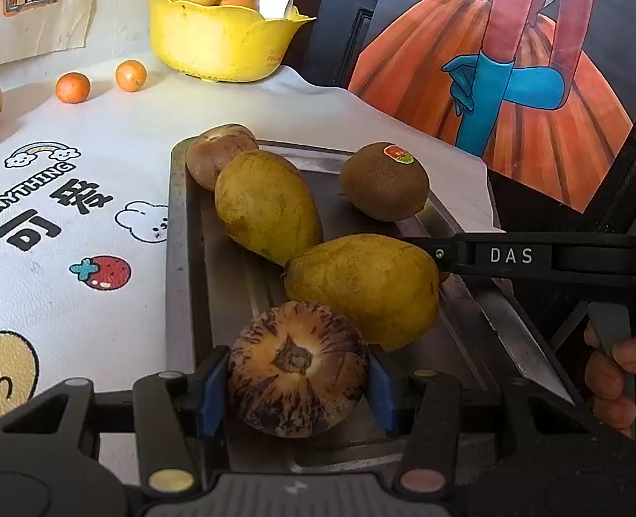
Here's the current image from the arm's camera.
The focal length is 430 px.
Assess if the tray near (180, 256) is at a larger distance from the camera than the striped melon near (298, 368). yes
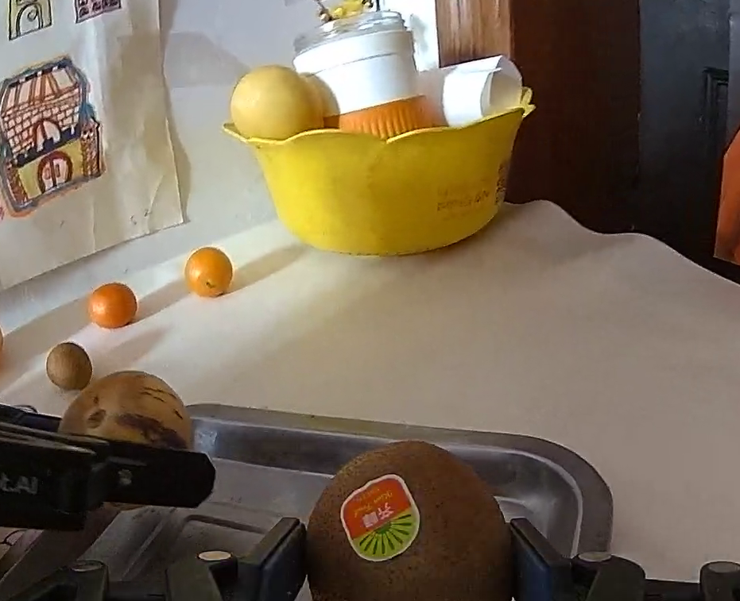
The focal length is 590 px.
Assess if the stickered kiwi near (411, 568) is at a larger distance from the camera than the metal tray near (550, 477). no
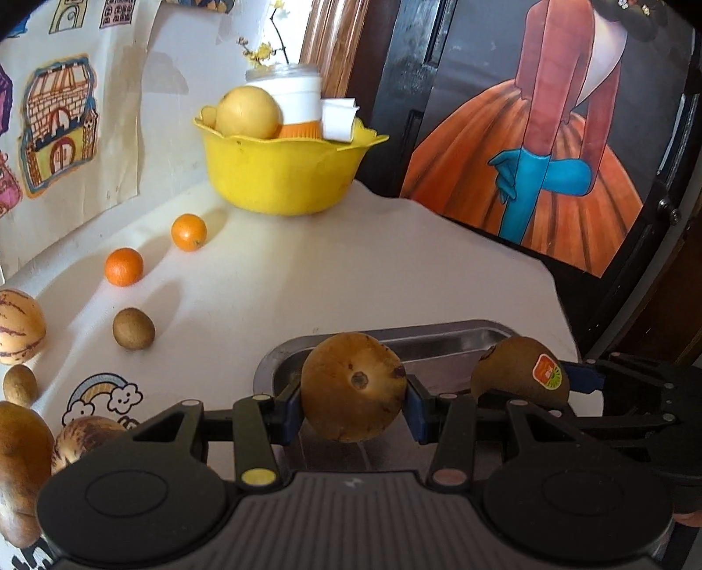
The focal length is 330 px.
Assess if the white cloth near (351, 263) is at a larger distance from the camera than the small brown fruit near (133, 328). yes
